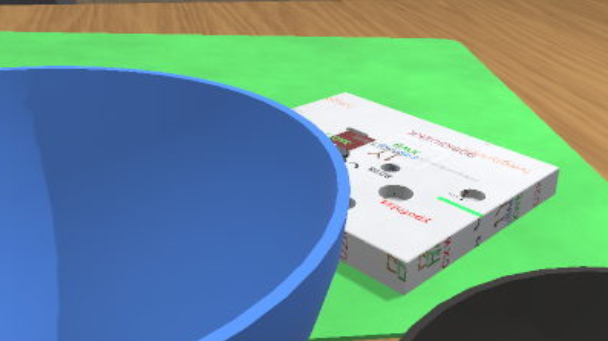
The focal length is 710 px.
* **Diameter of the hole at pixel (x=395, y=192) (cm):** 2
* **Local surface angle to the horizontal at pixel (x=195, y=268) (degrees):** 55
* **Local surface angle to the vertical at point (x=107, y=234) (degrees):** 35
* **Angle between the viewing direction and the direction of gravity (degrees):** 64
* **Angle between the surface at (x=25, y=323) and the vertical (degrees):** 42
